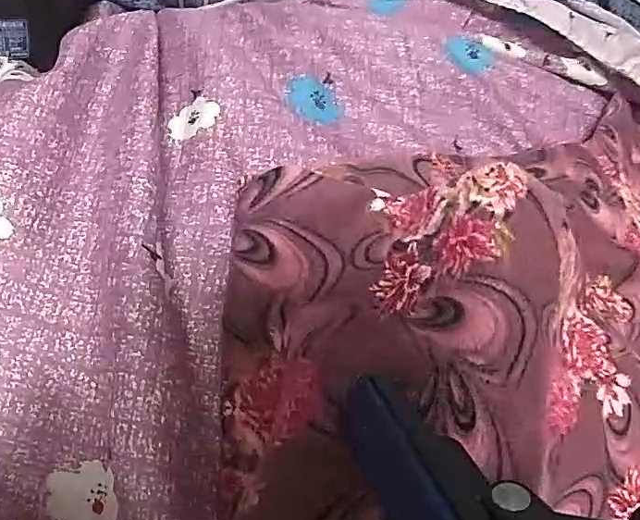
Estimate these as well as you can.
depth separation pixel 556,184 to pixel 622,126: 3.3 cm
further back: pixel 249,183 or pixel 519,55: Pixel 519,55
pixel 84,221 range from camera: 17.2 cm
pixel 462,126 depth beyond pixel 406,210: 5.6 cm
